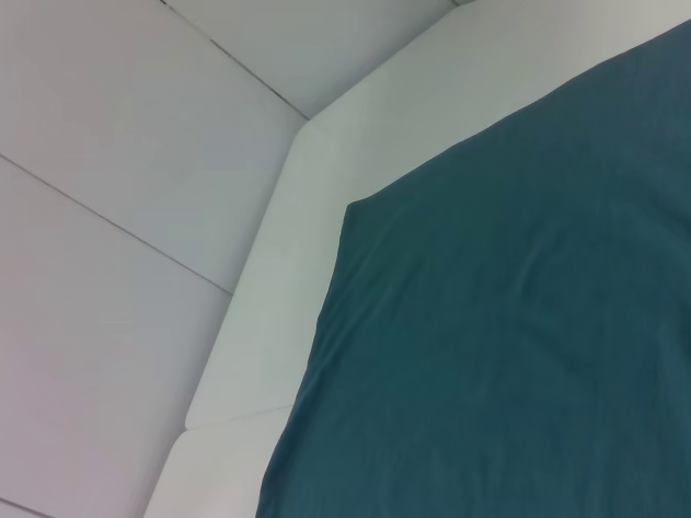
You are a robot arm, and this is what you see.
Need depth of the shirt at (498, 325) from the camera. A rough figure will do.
approx. 520 mm
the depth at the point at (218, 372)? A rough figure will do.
approx. 913 mm
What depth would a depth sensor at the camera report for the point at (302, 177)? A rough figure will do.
approx. 1062 mm
